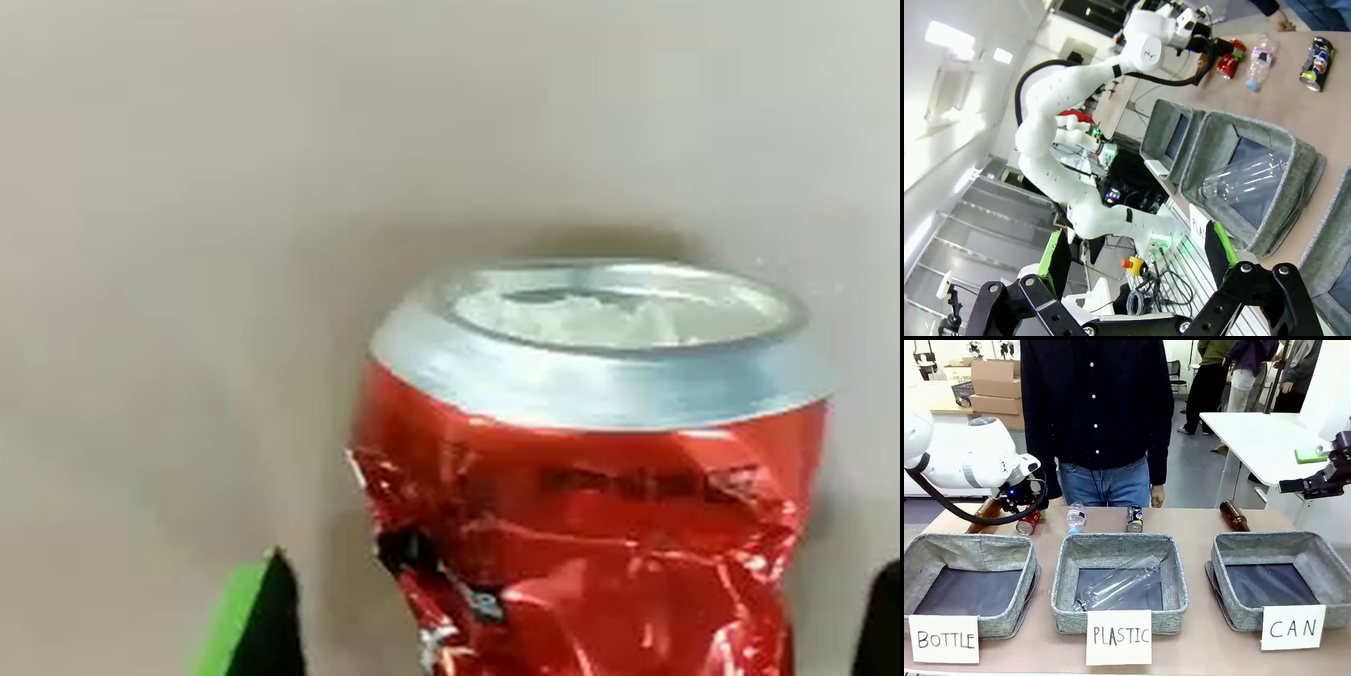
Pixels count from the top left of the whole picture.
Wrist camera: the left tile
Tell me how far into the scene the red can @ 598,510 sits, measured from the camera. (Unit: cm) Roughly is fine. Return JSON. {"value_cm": 11}
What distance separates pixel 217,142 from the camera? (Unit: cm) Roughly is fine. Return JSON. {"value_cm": 15}
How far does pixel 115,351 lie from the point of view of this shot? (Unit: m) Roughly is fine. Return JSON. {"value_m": 0.16}
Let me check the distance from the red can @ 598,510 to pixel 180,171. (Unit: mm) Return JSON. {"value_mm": 73}
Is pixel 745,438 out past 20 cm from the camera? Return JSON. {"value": false}
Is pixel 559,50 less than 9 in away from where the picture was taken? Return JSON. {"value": true}
